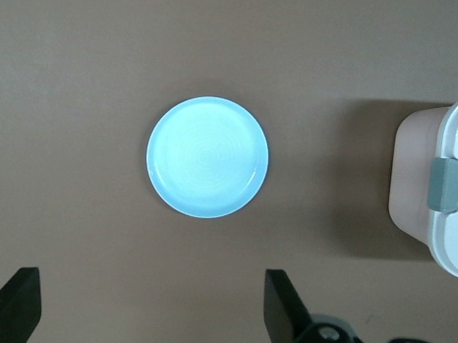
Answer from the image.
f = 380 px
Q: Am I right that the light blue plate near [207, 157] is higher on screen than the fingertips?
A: Yes.
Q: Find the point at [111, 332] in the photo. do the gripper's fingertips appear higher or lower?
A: In the photo, the gripper's fingertips appear higher than the point at [111, 332].
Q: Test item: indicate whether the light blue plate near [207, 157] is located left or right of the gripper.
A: Going by the photo, right.
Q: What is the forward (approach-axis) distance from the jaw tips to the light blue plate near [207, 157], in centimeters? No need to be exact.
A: Roughly 43 centimeters ahead of the tips.
